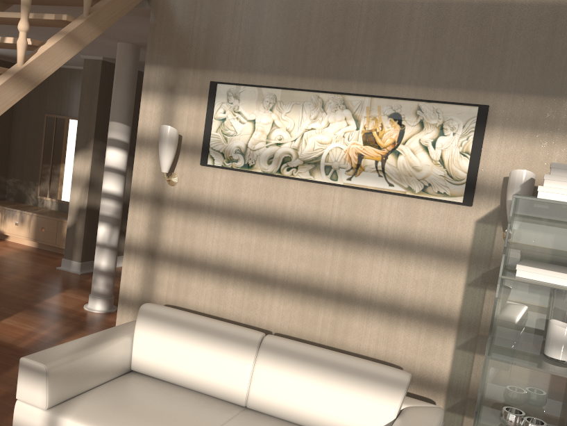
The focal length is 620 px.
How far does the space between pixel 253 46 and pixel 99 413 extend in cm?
207

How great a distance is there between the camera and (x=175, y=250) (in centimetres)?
370

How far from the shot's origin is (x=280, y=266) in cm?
344

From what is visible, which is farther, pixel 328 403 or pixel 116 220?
pixel 116 220

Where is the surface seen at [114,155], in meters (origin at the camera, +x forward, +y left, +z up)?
(5.38, 1.49, 0.51)

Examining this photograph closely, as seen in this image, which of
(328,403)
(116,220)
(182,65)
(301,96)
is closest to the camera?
(328,403)

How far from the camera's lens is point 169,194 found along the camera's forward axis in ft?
12.1

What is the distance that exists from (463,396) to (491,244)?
2.52 ft

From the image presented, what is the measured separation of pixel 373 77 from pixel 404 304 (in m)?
1.18

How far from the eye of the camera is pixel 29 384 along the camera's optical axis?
2.71m

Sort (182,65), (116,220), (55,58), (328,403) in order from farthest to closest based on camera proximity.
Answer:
(116,220) → (182,65) → (55,58) → (328,403)

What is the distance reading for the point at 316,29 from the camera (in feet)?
10.9

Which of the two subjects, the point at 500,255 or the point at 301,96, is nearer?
the point at 500,255

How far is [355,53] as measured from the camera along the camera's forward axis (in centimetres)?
323

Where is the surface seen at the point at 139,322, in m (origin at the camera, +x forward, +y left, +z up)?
(3.26, 0.77, -0.58)

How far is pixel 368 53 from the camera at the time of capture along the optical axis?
10.5ft

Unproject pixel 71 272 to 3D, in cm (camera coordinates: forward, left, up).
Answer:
(680, 238, -67)

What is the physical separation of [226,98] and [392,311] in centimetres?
150

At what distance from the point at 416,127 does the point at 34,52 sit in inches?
75.9

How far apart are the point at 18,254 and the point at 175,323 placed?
4890 millimetres

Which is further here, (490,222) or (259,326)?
(259,326)

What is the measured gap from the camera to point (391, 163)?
3.17m

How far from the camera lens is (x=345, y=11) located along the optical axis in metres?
3.24
